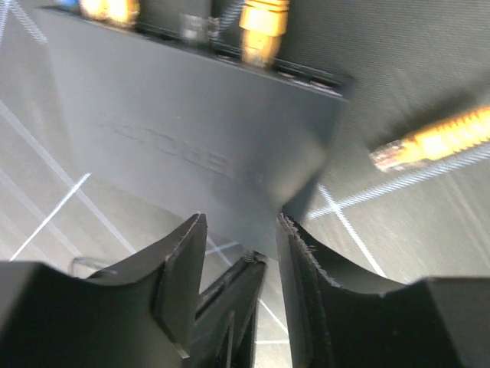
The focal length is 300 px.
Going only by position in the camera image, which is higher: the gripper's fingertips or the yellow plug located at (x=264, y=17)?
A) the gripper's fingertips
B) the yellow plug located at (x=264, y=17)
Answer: B
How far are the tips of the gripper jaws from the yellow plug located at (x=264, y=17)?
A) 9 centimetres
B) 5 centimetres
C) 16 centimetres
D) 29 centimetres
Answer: A
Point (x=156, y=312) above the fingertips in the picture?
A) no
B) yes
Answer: A
